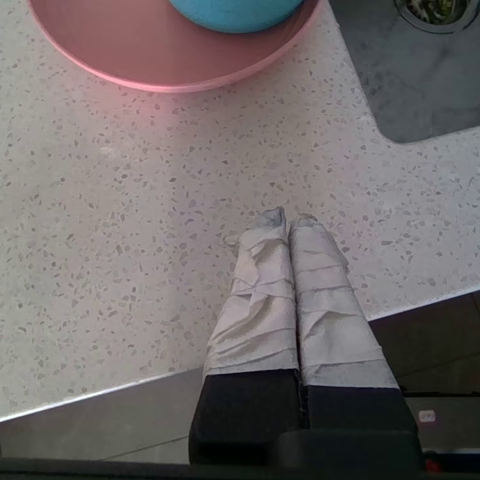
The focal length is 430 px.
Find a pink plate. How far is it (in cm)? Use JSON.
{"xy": [129, 39], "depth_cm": 29.7}
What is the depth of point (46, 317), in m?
0.252
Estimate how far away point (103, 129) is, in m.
0.284
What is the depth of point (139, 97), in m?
0.290
